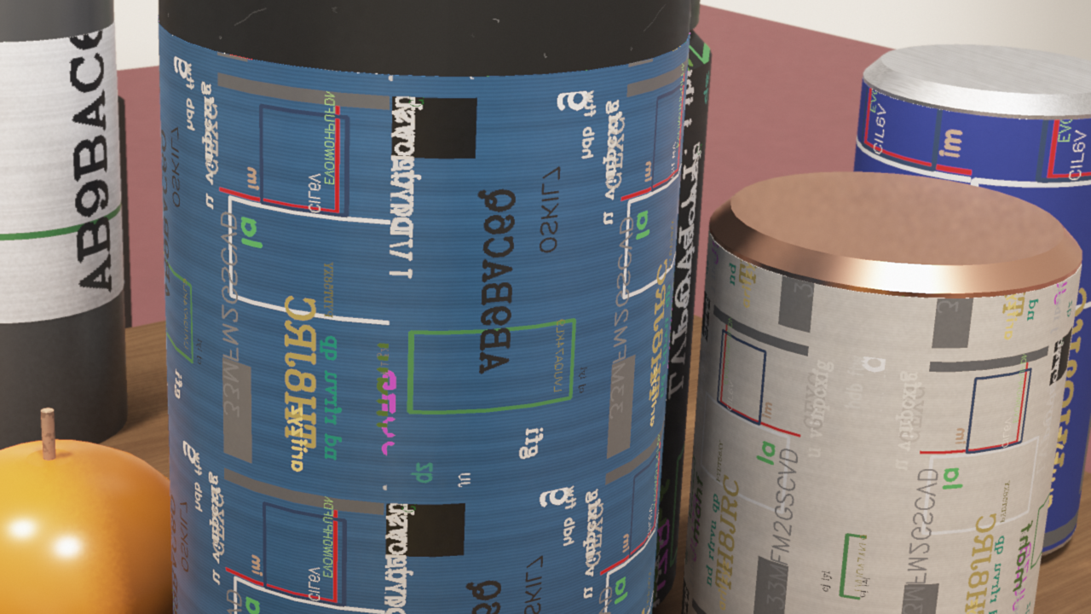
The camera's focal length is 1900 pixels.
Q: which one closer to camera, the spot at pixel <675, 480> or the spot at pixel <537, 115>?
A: The spot at pixel <537, 115>.
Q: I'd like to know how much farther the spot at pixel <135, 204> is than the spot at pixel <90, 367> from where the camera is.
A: Approx. 356.5 cm.
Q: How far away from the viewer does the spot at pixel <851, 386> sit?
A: Approx. 35.6 cm.
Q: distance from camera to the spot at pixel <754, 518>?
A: Approx. 37.5 cm.
